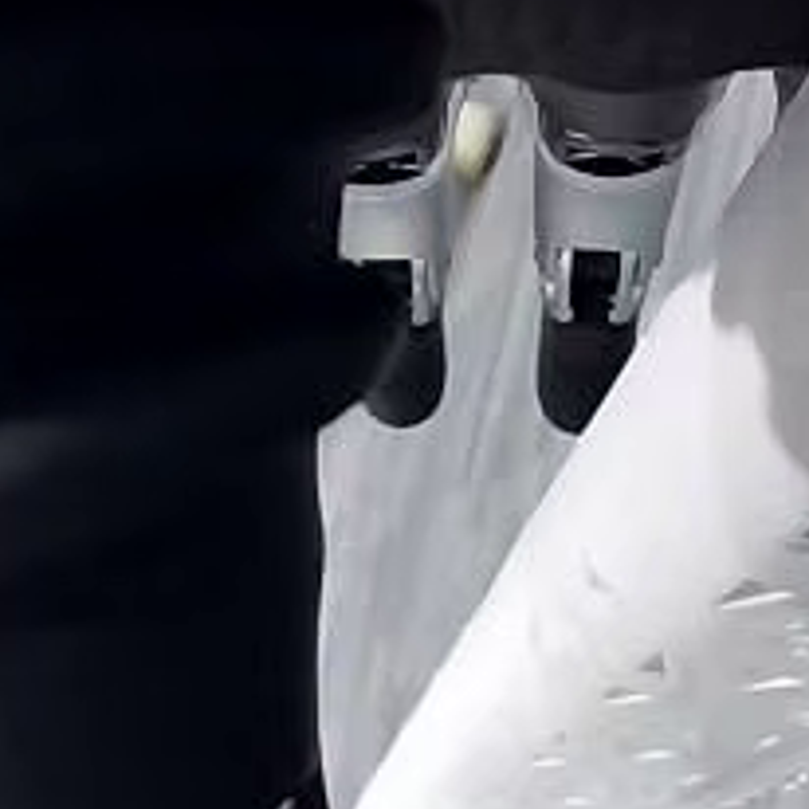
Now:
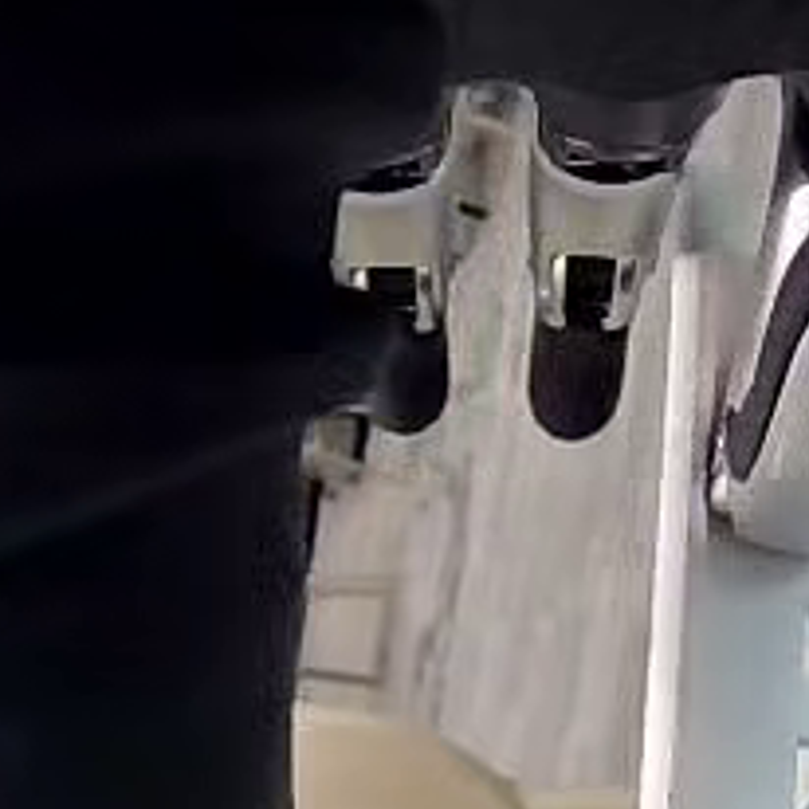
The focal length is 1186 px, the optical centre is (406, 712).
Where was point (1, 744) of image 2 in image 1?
on the gripper
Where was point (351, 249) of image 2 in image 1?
on the gripper
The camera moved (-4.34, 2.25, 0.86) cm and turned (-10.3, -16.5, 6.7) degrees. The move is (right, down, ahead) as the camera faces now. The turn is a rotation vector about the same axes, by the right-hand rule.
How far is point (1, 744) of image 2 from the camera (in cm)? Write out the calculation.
Match in image 1: it moves with the camera, so can't triangulate
Estimated depth ≈ 5.5 cm
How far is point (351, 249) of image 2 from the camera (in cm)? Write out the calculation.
Match in image 1: it moves with the camera, so can't triangulate
Estimated depth ≈ 13.3 cm
